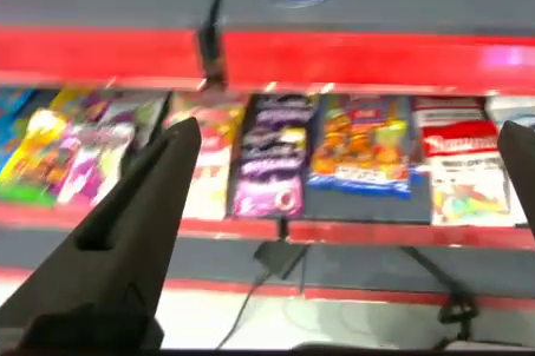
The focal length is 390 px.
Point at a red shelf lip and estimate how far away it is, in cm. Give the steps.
Position in the image: (280, 60)
Opposite edges: (461, 94), (462, 37)
Apparent size = sqrt((462 - 461)^2 + (94 - 37)^2) = 57 px
Actual size ≈ 3.7 cm
Depth = focal length * actual size / apparent size = 390 * 3.7 / 57 = 25.3 cm
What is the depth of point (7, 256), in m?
0.885
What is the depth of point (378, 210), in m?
0.607
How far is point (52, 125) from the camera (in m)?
0.683
